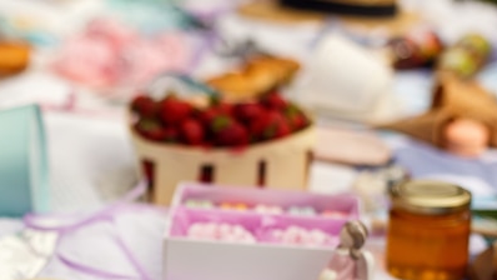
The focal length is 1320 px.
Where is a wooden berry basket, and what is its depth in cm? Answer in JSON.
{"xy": [225, 164], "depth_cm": 134.3}
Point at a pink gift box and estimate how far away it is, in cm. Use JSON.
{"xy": [260, 245], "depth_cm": 114.2}
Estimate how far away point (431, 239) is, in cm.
119.6
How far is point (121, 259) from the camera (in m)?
1.220
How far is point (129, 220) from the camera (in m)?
1.284
